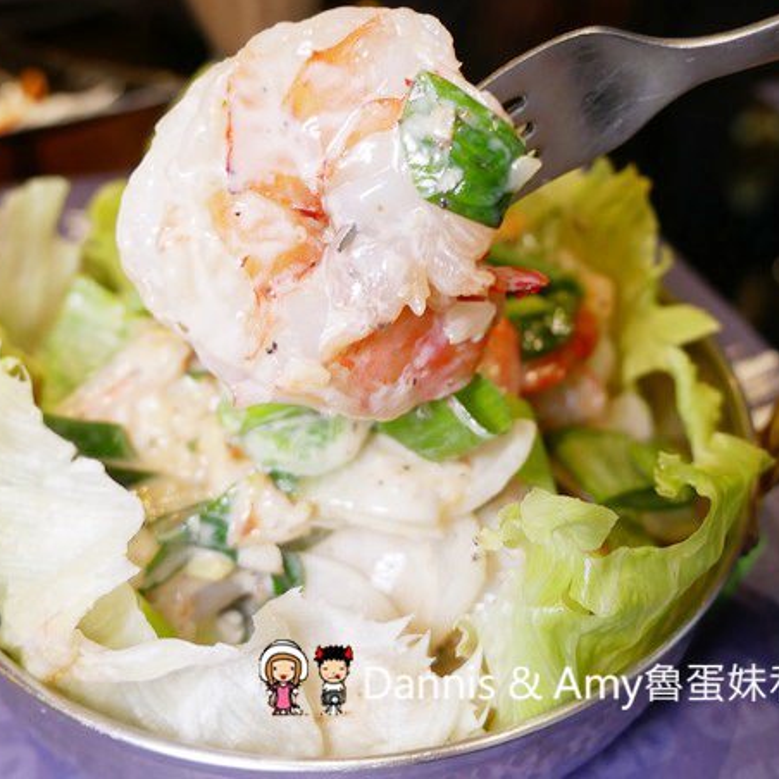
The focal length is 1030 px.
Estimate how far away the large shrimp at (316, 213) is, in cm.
16.8
